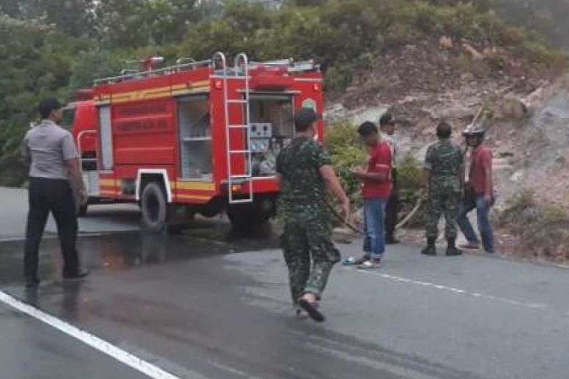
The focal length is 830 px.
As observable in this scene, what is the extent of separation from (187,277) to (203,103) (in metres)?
3.74

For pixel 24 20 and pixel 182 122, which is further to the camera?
pixel 24 20

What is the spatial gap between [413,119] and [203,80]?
6.81m

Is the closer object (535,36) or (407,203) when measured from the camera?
(407,203)

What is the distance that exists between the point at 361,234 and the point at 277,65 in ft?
8.82

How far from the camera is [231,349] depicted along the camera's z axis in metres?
5.69

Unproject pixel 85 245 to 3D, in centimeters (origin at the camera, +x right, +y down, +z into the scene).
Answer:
(-266, 76, 1122)

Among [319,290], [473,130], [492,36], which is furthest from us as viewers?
[492,36]

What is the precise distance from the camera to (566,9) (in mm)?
34705

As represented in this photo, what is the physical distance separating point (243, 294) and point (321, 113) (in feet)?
16.7

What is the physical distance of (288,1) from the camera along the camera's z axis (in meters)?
26.0

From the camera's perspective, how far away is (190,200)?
38.6ft

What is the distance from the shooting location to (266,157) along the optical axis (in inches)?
465

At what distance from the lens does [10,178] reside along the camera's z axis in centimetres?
2907

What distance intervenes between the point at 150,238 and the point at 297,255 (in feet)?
18.4

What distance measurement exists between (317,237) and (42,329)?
2216 millimetres

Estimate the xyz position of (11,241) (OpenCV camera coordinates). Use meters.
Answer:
(-3.75, 0.72, 11.57)

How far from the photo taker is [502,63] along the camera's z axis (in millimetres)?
20404

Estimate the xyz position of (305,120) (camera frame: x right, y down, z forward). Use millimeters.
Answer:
(166, -530, 6418)

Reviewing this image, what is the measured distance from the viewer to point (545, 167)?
1202 centimetres

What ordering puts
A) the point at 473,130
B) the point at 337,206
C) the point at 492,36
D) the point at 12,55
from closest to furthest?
the point at 473,130 → the point at 337,206 → the point at 492,36 → the point at 12,55

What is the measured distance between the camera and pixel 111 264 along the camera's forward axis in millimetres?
9560

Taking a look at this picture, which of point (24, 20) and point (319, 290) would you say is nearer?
point (319, 290)
